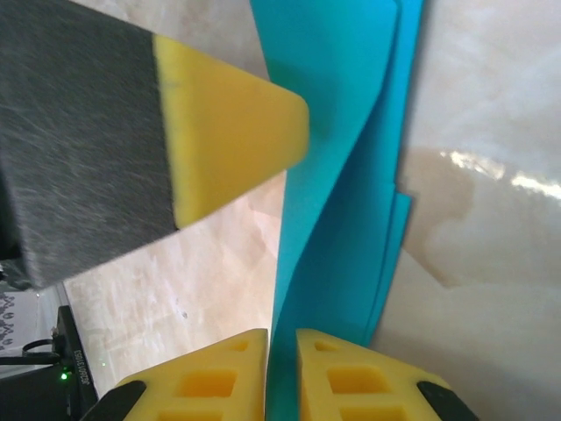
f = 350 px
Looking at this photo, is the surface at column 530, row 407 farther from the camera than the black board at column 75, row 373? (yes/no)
No
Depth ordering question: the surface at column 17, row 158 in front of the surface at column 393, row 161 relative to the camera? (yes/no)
Yes
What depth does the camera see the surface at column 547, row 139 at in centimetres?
6.4 cm
